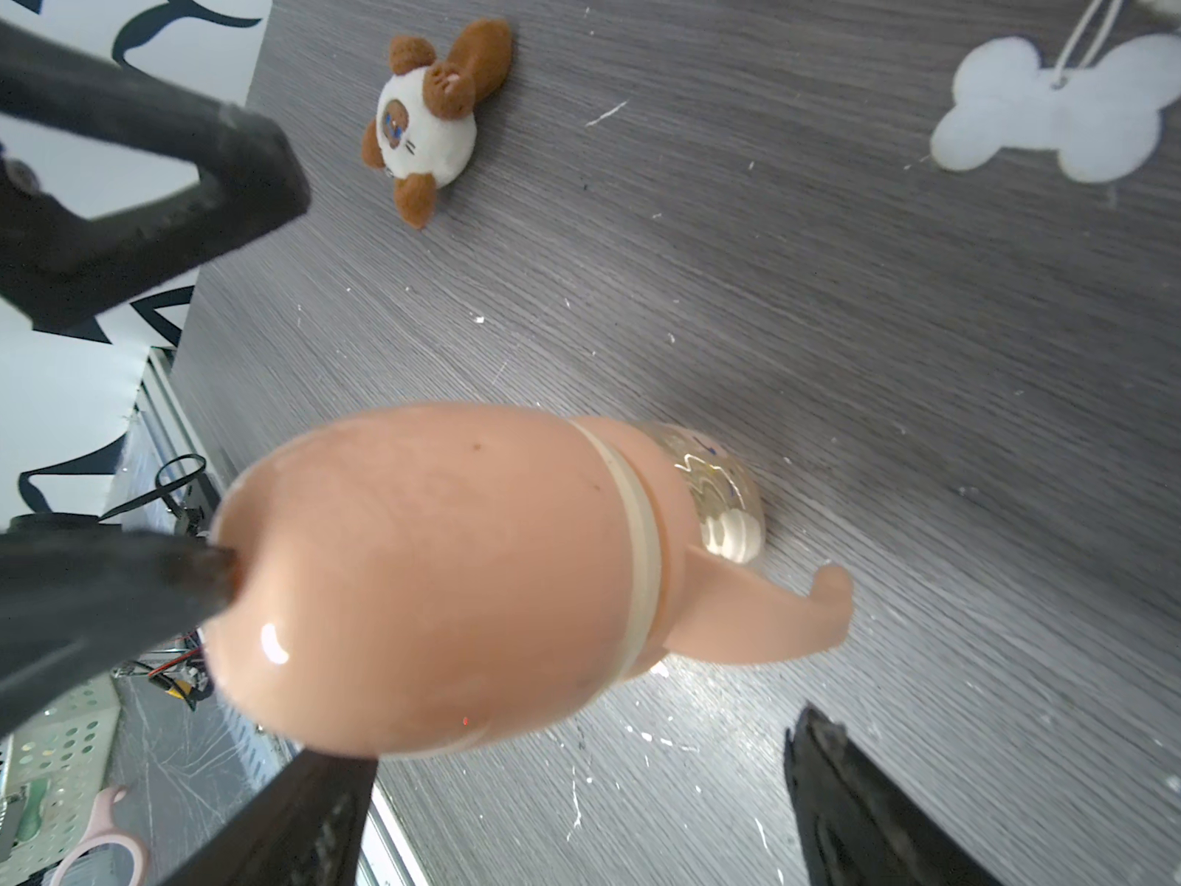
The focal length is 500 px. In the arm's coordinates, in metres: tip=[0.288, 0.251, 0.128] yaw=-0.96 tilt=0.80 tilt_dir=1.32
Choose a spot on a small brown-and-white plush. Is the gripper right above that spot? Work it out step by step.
Small brown-and-white plush: pixel (429, 115)
Going straight down, the gripper lands at: (765, 622)
Gap right in the picture ≈ -0.158 m
Gap up in the picture ≈ 0.233 m
Picture right, in the arm's axes = (cos(yaw), sin(yaw)) = (cos(-0.96), sin(-0.96)) = (0.574, -0.819)
Picture up, in the arm's axes = (-sin(yaw), cos(yaw)) = (0.819, 0.574)
Move = gap right × picture right + gap up × picture up = -0.158 × (0.574, -0.819) + 0.233 × (0.819, 0.574) = (0.100, 0.263) m
Target = tip + move = (0.288, 0.251) + (0.100, 0.263) = (0.388, 0.514) m
Length of the move = √(0.100² + 0.263²) = 0.281 m
Lined up (within 0.02 m)? 0.281 ≥ 0.02, so no
